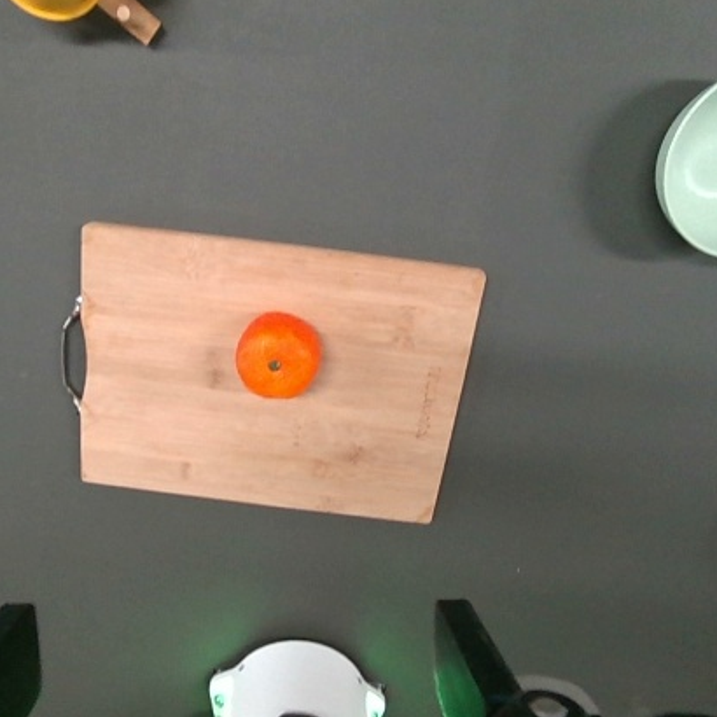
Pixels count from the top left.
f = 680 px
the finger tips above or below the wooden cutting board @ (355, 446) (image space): Below
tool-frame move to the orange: Right: 8 millimetres / up: 62 millimetres / forward: 360 millimetres
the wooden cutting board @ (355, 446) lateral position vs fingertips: Right: 76 millimetres
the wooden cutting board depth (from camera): 607 millimetres
